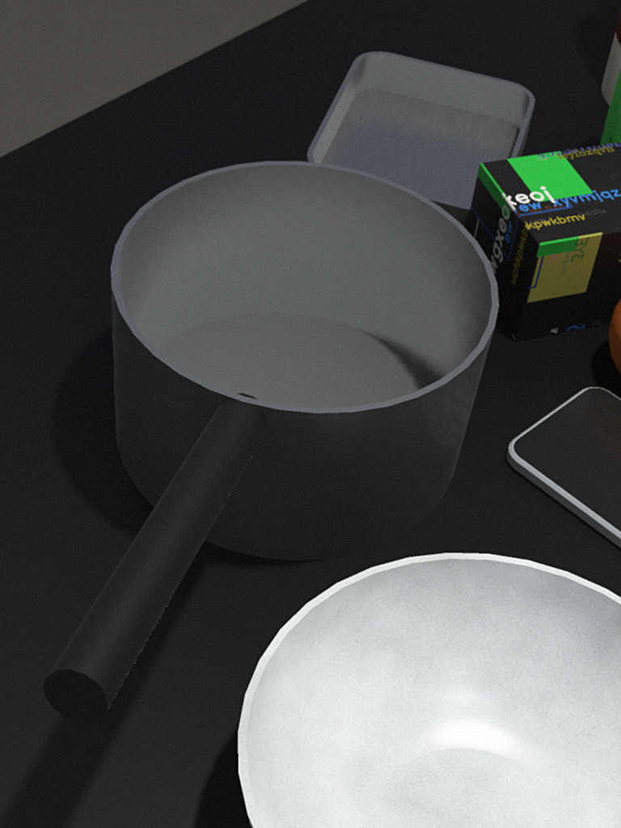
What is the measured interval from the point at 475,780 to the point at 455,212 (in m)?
0.34

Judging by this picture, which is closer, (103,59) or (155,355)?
(155,355)

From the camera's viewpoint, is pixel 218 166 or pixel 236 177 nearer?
pixel 236 177

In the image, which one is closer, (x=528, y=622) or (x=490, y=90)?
(x=528, y=622)

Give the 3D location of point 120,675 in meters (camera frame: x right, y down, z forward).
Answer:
(-0.060, 0.083, 0.486)

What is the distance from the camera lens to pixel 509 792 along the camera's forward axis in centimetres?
59.9

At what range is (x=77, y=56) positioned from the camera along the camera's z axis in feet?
8.16

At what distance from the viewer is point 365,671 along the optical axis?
611 mm

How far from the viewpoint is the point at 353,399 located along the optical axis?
2.451 ft

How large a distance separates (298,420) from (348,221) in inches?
6.53

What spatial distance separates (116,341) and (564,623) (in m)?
0.22

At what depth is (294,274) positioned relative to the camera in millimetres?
771

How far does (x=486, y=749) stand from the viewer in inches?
24.07

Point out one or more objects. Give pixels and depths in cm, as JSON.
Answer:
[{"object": "pot", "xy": [284, 331], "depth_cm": 77.8}]

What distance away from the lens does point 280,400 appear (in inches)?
29.21

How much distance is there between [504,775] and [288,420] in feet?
0.54

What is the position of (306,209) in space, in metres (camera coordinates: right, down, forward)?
(-0.002, -0.100, 0.743)

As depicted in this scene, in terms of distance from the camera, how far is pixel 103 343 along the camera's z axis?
76.5cm
